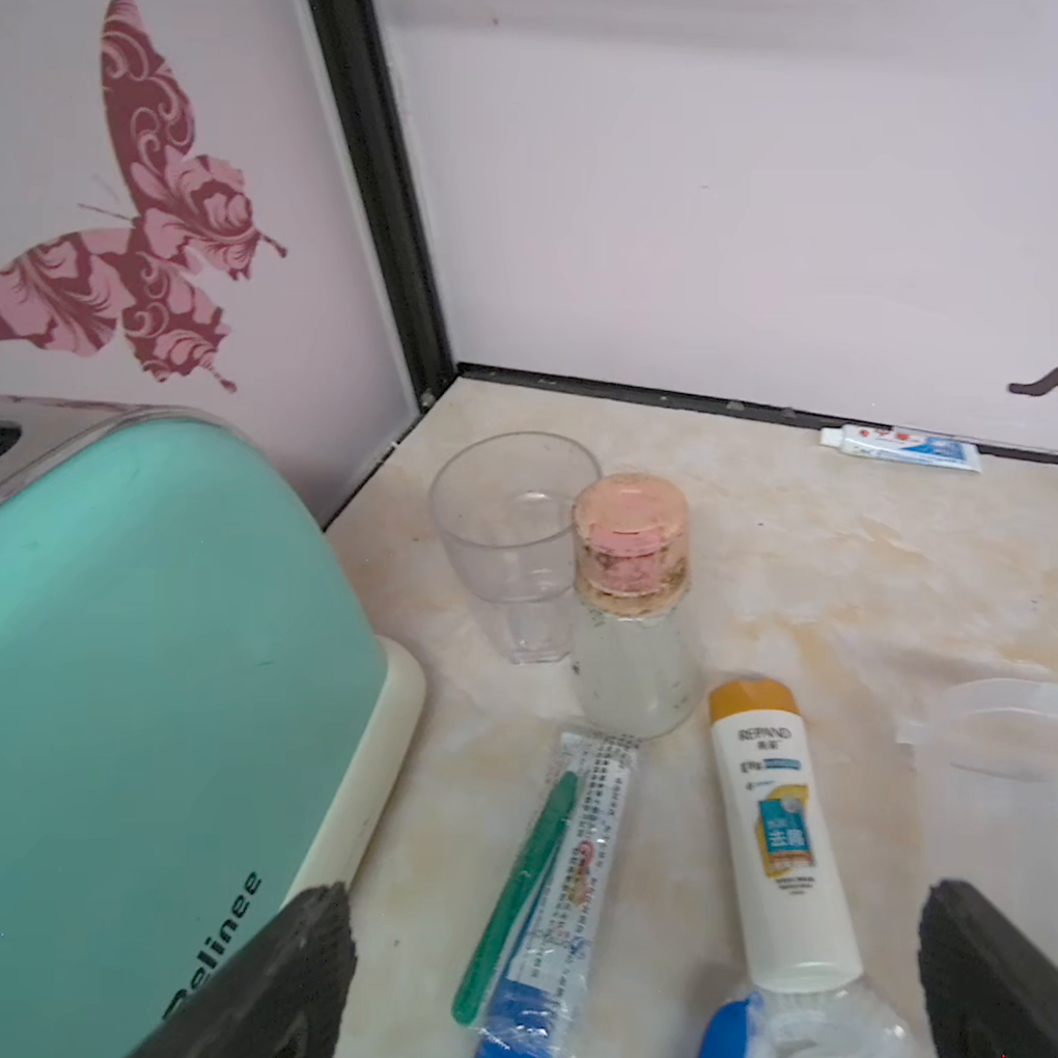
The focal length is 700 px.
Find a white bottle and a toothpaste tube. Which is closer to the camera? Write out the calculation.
White bottle: at (801, 946), depth ≈ 25.1 cm
Toothpaste tube: at (863, 441), depth ≈ 48.0 cm
Depths: 25.1 < 48.0
Closer to the camera: white bottle
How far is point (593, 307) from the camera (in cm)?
54.1
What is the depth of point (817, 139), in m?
0.433
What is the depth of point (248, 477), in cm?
22.5
